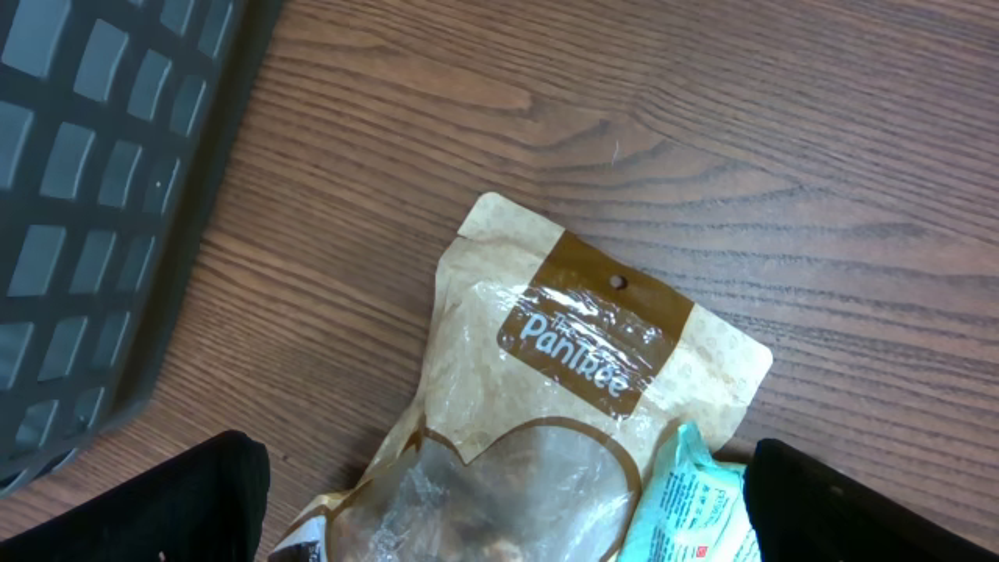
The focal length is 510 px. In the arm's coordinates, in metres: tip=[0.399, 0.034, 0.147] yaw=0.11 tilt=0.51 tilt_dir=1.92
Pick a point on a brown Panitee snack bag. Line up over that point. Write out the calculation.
Brown Panitee snack bag: pixel (578, 359)
Where the gripper would land: (536, 371)
Gap right in the picture ≈ 0.018 m
Gap up in the picture ≈ 0.005 m
Picture right, in the arm's axes = (cos(yaw), sin(yaw)) = (cos(0.11), sin(0.11)) = (0.994, 0.110)
Picture up, in the arm's axes = (-sin(yaw), cos(yaw)) = (-0.110, 0.994)
Move = gap right × picture right + gap up × picture up = 0.018 × (0.994, 0.110) + 0.005 × (-0.110, 0.994) = (0.017, 0.007) m
Goal = tip + move = (0.399, 0.034) + (0.017, 0.007) = (0.416, 0.041) m
Distance to move = √(0.017² + 0.007²) = 0.018 m
Lined up to begin with (within 0.02 m)? 0.018 < 0.02, so yes
